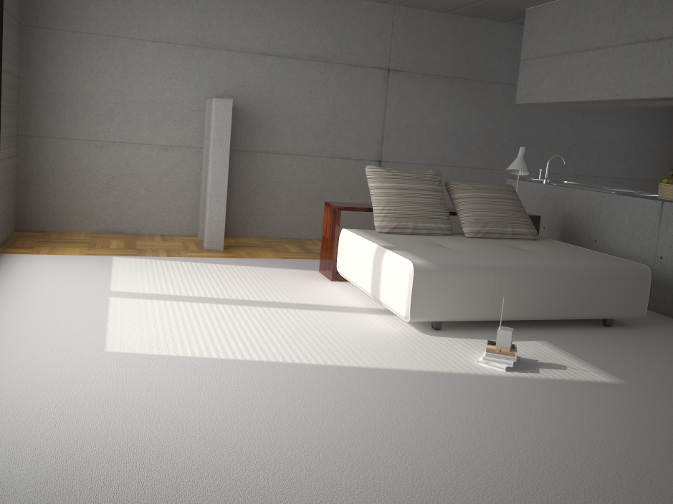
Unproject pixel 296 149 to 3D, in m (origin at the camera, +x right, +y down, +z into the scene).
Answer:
(-0.52, -1.32, 8.10)

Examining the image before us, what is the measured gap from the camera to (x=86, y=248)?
6552 mm

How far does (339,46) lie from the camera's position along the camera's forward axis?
8.02 metres

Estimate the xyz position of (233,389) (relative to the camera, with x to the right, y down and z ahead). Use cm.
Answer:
(-54, 71, 334)

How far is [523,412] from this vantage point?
338 cm

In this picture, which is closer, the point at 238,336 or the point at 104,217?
the point at 238,336

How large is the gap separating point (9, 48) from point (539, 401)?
5.93 metres

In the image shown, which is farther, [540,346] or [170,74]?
[170,74]

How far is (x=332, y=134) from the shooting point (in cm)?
821

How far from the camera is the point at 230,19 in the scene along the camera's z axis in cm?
752

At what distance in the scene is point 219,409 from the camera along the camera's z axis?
310 centimetres

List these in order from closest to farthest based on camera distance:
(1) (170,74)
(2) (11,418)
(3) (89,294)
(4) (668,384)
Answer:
(2) (11,418) → (4) (668,384) → (3) (89,294) → (1) (170,74)

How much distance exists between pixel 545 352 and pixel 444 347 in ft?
2.35

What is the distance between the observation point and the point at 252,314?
4714mm

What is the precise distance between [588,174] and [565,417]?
708 centimetres

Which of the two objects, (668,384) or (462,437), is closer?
(462,437)

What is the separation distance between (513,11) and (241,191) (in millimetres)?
4165

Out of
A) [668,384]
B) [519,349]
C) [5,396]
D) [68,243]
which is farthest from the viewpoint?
[68,243]

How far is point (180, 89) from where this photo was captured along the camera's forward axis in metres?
7.51

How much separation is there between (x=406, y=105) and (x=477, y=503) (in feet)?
21.9

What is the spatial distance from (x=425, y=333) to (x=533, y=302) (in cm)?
90

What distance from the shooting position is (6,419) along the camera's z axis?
2815 mm

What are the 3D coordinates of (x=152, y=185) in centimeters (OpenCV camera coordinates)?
(-224, -80, 763)
